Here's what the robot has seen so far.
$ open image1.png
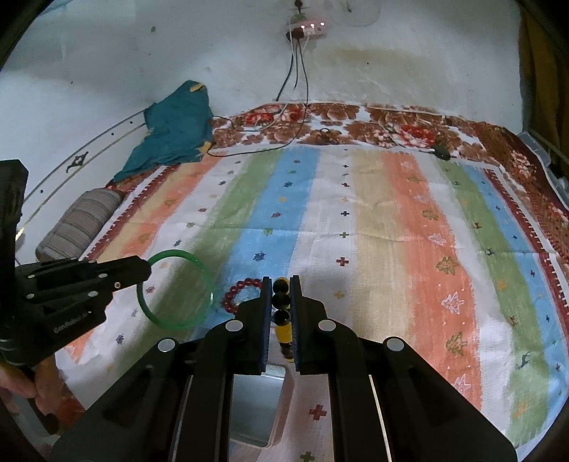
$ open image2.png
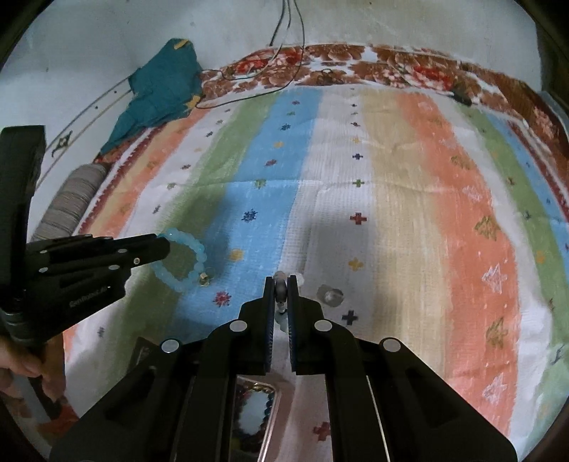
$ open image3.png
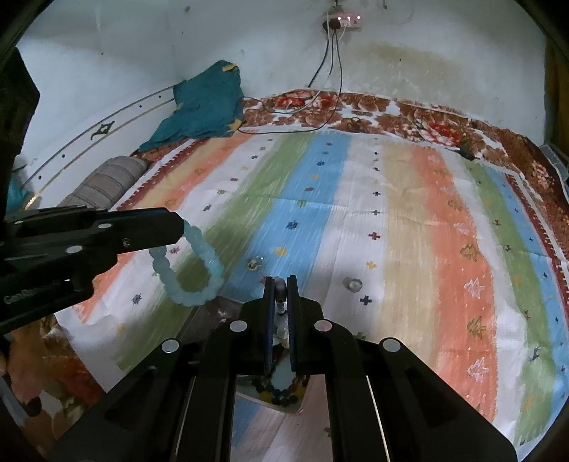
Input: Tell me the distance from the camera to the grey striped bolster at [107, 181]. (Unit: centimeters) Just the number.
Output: 54.2
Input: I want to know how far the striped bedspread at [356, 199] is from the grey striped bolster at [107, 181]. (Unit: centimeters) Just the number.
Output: 75.4
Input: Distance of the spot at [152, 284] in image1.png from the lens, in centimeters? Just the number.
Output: 35.2
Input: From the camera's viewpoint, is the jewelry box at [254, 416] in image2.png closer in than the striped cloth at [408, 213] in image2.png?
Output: Yes.
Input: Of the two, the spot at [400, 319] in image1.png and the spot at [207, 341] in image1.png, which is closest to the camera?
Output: spot at [207, 341] in image1.png
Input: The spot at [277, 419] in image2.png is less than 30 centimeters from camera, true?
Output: Yes.
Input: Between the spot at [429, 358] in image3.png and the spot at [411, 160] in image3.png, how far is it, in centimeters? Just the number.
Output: 51.4
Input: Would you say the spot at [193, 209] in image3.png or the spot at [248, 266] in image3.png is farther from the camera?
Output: spot at [193, 209] in image3.png
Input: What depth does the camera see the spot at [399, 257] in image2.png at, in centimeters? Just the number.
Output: 21.4
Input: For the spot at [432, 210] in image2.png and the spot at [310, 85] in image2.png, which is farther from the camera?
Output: spot at [310, 85] in image2.png
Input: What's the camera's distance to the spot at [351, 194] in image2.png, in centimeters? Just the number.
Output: 27.3
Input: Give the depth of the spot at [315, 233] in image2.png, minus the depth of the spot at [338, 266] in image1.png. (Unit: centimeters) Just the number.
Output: -8.3
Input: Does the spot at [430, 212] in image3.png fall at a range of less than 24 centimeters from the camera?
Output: No.
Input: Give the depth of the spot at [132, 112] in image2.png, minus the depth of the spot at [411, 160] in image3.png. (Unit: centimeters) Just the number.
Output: 10.5
